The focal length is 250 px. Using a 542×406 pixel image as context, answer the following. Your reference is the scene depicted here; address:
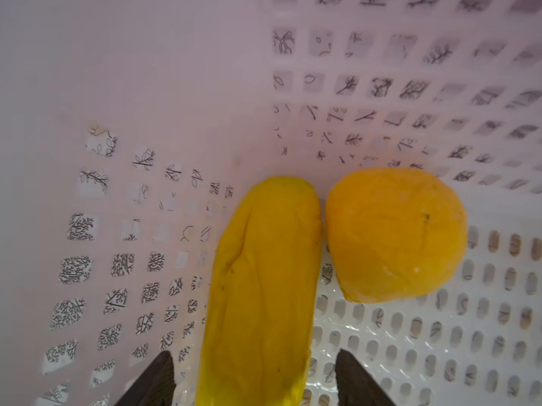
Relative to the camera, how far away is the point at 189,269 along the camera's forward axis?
4.41 inches

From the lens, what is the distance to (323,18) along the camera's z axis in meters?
0.069

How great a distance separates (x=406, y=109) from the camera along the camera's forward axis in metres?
0.092

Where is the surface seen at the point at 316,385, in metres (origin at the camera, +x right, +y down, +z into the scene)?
(0.024, 0.092, 0.132)

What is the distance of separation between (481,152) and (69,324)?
0.153m

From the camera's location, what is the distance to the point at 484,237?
0.134m

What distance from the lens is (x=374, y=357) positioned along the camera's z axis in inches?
5.18

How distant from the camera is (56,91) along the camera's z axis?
0.059 metres

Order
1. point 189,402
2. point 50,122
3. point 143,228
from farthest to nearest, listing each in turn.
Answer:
point 189,402
point 143,228
point 50,122

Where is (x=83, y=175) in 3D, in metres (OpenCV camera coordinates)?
(-0.050, -0.007, 0.065)

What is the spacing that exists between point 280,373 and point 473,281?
109 millimetres

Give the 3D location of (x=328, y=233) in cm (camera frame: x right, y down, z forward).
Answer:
(2.2, 1.2, 10.0)

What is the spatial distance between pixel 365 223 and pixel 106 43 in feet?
0.295

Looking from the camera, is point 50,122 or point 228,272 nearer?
point 50,122

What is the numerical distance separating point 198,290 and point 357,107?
0.101 m

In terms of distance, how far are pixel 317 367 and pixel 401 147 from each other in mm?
111

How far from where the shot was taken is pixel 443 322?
13.1cm

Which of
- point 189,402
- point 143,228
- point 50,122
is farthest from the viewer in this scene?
point 189,402

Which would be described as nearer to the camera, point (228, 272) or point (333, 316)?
point (228, 272)

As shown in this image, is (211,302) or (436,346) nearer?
(211,302)

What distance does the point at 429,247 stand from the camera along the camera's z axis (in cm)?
8.7

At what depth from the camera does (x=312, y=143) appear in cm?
11.9

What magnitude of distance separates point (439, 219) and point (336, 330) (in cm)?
7.7
